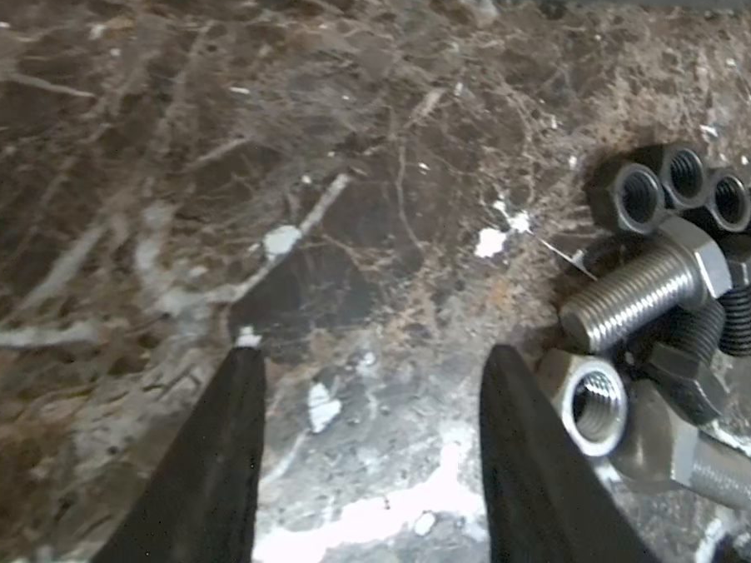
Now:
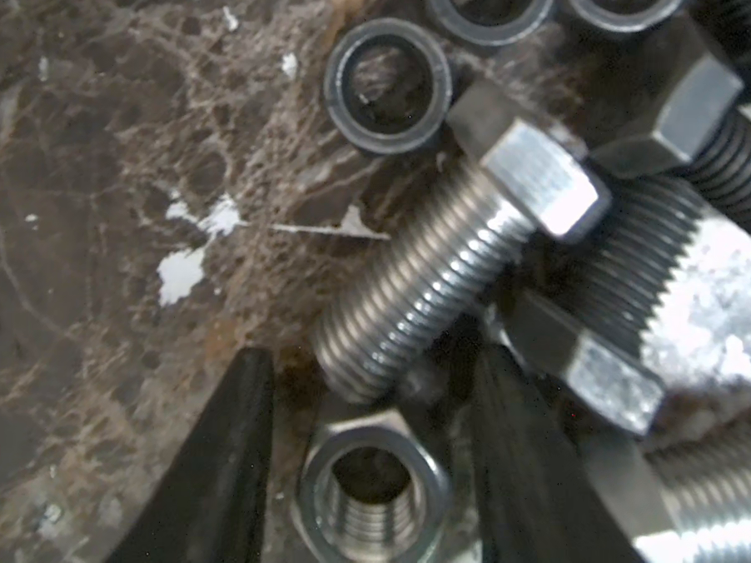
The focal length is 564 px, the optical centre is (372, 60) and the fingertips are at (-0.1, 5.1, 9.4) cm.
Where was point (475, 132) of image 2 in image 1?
[678, 239]
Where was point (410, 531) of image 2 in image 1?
[603, 434]
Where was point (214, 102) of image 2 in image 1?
[534, 159]
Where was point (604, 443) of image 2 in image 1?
[694, 419]
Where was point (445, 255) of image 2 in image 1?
[652, 291]
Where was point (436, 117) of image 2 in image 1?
[654, 224]
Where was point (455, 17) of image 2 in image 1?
[670, 183]
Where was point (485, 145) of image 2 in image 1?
[691, 246]
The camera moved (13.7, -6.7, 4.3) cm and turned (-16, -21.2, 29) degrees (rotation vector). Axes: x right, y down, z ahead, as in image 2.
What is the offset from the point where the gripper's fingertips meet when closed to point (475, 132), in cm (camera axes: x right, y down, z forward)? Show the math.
In image 1: (678, 239)
Lens distortion: small
With the camera's turn undone = (678, 239) rotated by (16, 21.2, -29) degrees = (1052, -179)
Shift in x = 1052 - 475 = 577 px
Pixels from centre = 1052 - 372 = 680 px
Depth = (focal length × move right - pixels from centre × move ahead) / shift = (564 × 13.7 - 680 × 4.3) / 577 = (7726.8 - 2924) / 577 = 4802.8 / 577 = 8.3 cm
Right of the camera = (x - centre x) × depth / focal length = (475 - 372) × 8.3 / 564 = 1.5 cm
Down from the camera = (y - centre y) × depth / focal length = (132 - 60) × 8.3 / 564 = 1.1 cm
From the fingertips = (right, down, depth) - fingertips = (1.5, 1.1, 8.3) - (-0.1, 5.1, 9.4) = (1.6, -4.0, -1.1) cm
Would the fingertips close on that exact spot? no
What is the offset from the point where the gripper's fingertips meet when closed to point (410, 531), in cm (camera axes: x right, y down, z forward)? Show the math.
In image 1: (603, 434)
Lens distortion: small
With the camera's turn undone = (603, 434) rotated by (16, 21.2, -29) degrees = (1009, 85)
Shift in x = 1009 - 410 = 599 px
Pixels from centre = 1009 - 372 = 637 px
Depth = (focal length × move right - pixels from centre × move ahead) / shift = (564 × 13.7 - 637 × 4.3) / 599 = (7726.8 - 2739.1) / 599 = 4987.7 / 599 = 8.3 cm
Right of the camera ≈ 0.6 cm
Down from the camera ≈ 6.5 cm
From the fingertips = (right, down, depth) - fingertips = (0.6, 6.5, 8.3) - (-0.1, 5.1, 9.4) = (0.7, 1.4, -1.1) cm
Would the fingertips close on that exact spot? yes
